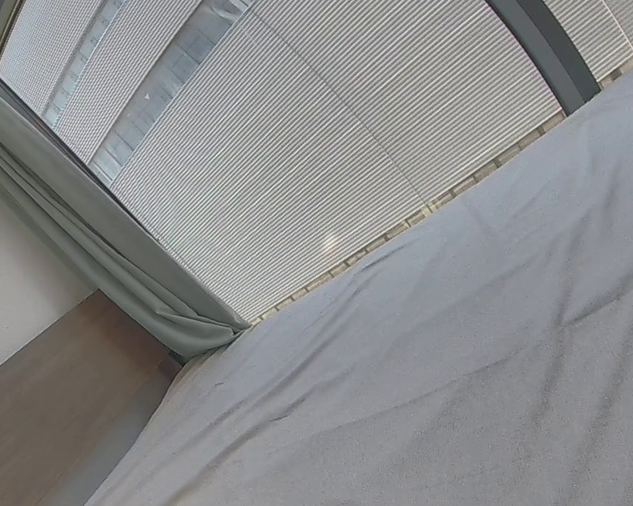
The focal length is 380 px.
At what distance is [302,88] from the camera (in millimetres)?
1142

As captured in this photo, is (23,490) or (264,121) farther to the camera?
(264,121)

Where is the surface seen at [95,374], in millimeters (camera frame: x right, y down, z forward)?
(-728, 402, 1088)

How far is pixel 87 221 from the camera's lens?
3.899ft

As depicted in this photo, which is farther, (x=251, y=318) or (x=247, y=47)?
(x=251, y=318)

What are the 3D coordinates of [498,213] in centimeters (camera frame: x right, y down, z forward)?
(37.3, -8.7, 81.0)

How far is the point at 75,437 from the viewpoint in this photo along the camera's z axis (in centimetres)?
89.5

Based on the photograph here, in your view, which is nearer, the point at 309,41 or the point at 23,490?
the point at 23,490

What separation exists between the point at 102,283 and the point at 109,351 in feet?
0.846

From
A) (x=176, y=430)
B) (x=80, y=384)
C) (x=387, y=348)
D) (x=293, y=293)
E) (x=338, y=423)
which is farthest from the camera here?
(x=293, y=293)

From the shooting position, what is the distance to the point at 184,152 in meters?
1.241

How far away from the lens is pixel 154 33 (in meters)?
1.116

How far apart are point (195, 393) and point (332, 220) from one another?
684 millimetres

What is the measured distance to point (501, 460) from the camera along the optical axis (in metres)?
0.343

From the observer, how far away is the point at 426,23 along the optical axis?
1046 mm

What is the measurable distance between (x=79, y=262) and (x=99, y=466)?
739 millimetres

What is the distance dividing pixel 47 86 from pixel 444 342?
155.3cm

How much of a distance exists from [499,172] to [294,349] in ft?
2.215

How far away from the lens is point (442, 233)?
3.022 feet

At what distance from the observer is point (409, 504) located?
34.5cm

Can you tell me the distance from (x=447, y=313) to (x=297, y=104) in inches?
31.02

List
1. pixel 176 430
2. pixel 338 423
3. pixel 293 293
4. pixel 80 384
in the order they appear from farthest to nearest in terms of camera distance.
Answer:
pixel 293 293 → pixel 80 384 → pixel 176 430 → pixel 338 423

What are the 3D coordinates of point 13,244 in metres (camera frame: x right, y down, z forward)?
(-1.099, -0.081, 1.125)
